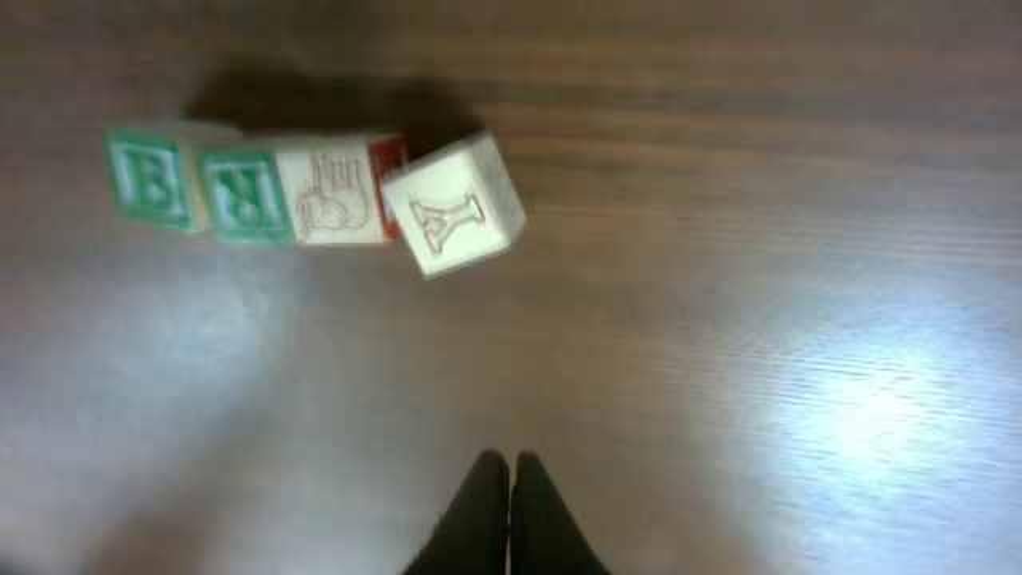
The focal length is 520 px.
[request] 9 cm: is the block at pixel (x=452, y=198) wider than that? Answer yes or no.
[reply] No.
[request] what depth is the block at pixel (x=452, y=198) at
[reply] 14.2 cm.
